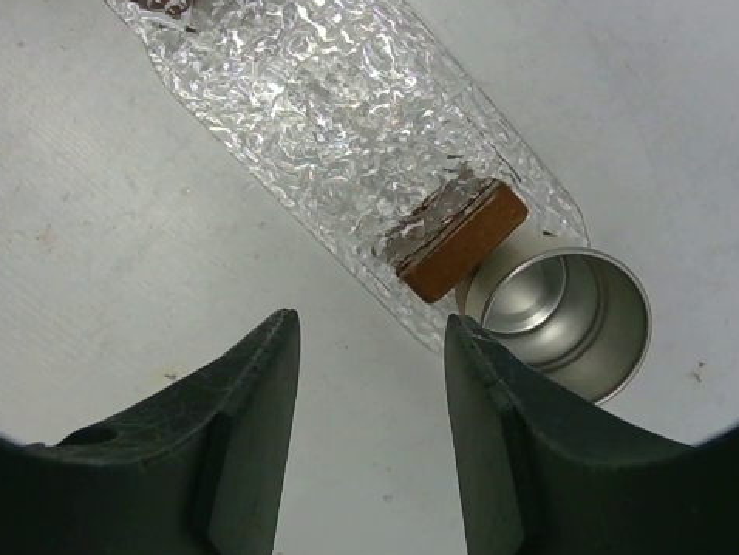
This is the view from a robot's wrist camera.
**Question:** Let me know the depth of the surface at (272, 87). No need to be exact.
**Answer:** 12 inches

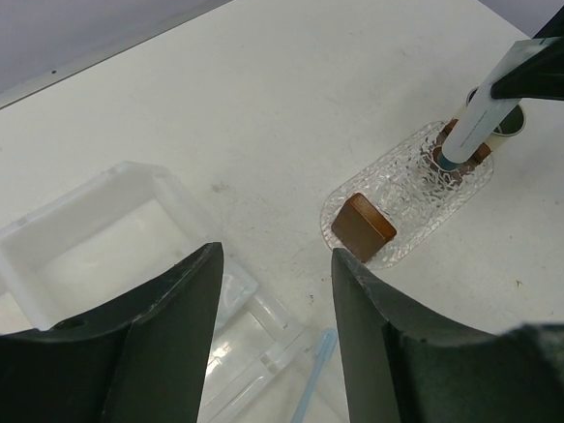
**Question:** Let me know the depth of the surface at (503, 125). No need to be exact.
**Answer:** 18 inches

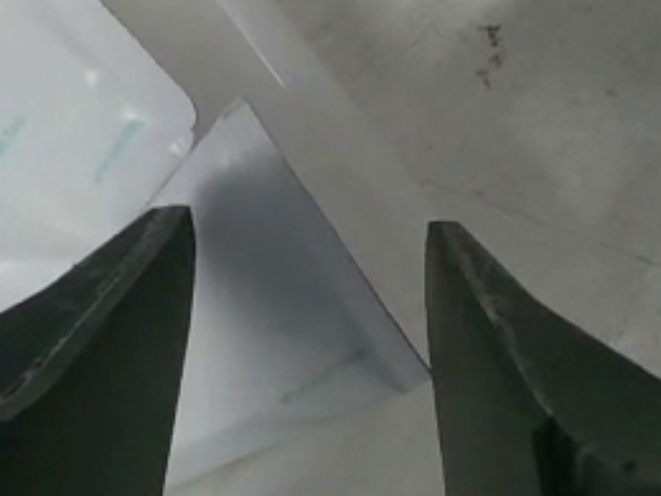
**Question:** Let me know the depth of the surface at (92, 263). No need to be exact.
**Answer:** 5 inches

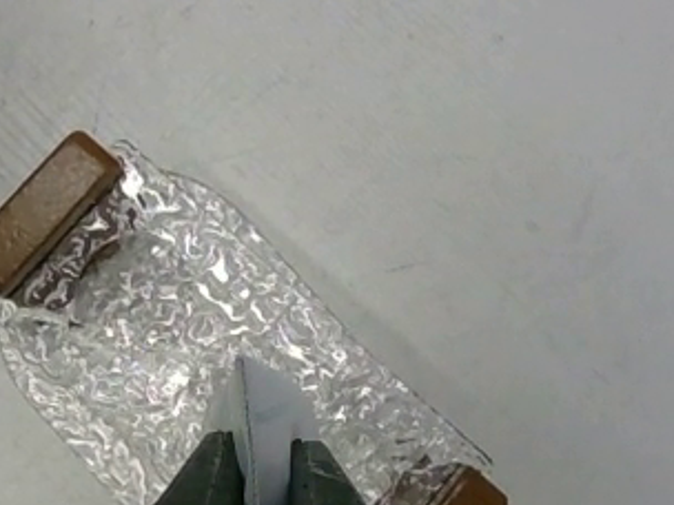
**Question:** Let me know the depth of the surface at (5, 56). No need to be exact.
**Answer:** 15 inches

